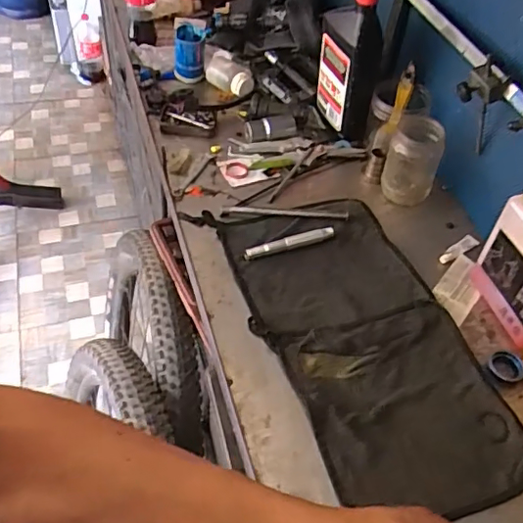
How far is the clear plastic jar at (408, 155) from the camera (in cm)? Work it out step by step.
Opposite edges: (428, 116), (397, 205)
Actual span ≈ 13.7 cm
Span in pixels = √((428 − 397)² + (205 − 116)²) = 94 px
Focal length ≈ 550 px
Distance = focal length × actual span / span in pixels = 550 × 13.7 / 94 = 80.2 cm
